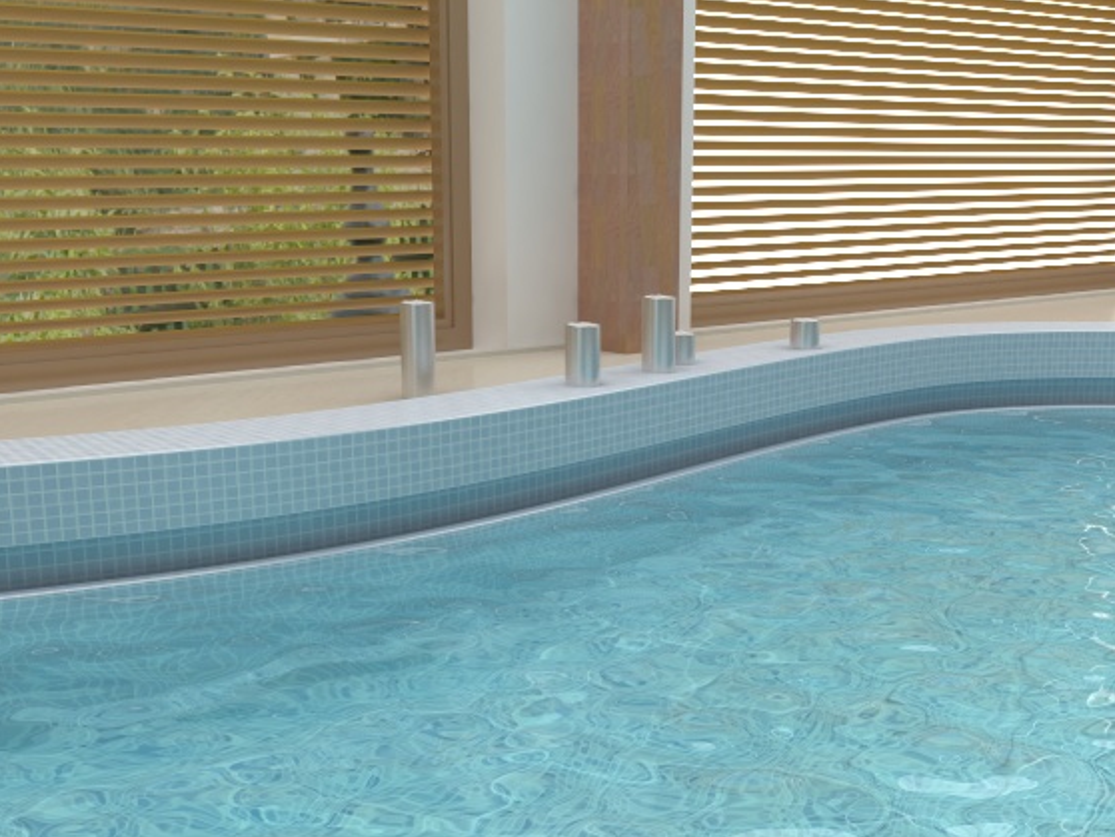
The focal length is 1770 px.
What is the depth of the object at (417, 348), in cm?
592.2
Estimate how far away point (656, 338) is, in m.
6.035
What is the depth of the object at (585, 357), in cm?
575.3
